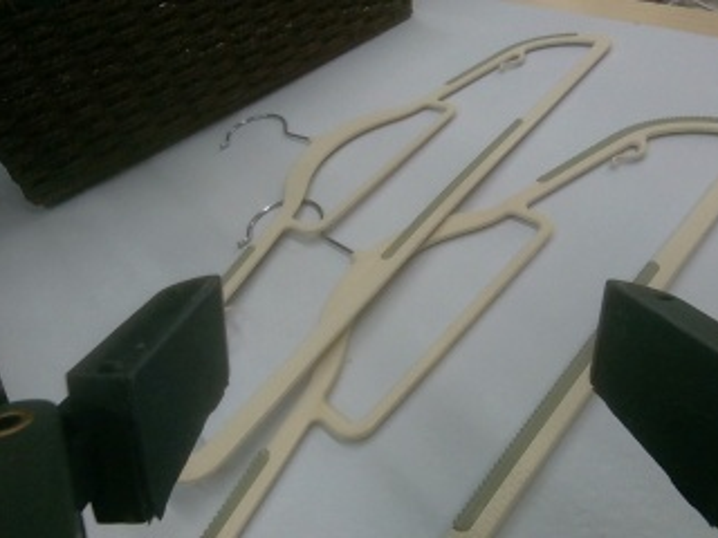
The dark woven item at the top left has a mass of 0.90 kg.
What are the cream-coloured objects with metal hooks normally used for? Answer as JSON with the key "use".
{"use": "hanging up clothes"}
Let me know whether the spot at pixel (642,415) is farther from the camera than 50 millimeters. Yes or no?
Yes.
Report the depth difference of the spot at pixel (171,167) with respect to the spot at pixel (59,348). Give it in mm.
~103 millimeters.
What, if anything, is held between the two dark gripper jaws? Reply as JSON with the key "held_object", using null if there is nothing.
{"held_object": null}
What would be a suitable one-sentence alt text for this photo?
Two cream clothes hangers with grey grip strips lie overlapping on a white surface near a dark woven basket, seen between two open gripper jaws.
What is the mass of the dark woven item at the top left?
0.90 kg
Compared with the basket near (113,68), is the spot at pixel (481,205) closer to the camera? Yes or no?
Yes.
